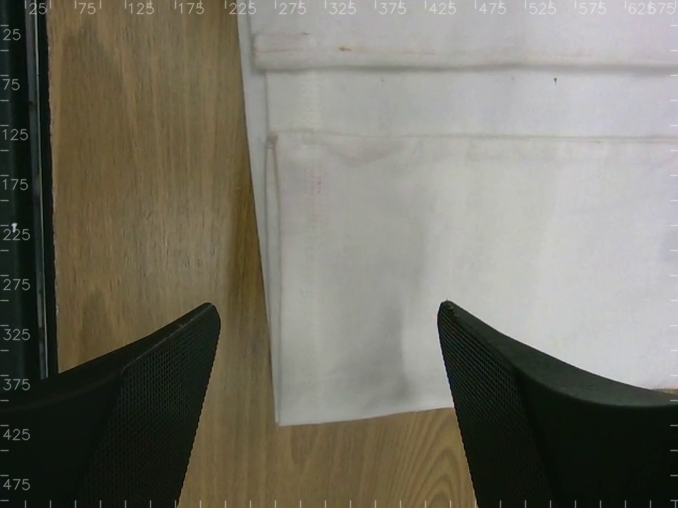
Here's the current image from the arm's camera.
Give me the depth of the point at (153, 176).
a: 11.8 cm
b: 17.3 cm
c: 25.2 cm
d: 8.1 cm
b
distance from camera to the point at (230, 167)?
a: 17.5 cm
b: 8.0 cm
a
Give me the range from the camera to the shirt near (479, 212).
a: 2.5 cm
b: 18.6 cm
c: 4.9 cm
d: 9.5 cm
b
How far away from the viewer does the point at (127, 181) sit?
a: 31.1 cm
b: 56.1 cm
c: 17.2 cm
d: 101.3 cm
c
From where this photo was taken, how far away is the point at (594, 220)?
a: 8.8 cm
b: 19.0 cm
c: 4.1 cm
b
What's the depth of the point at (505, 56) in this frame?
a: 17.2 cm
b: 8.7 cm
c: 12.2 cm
a
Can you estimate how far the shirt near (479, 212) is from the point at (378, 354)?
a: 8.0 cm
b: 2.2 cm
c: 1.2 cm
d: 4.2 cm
a
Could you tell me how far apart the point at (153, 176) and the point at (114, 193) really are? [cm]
1.8 cm
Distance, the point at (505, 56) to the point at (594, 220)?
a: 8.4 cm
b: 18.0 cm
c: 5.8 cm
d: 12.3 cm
a
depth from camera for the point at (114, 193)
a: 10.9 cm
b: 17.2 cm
b
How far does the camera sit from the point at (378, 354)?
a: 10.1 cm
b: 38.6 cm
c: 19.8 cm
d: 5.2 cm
c
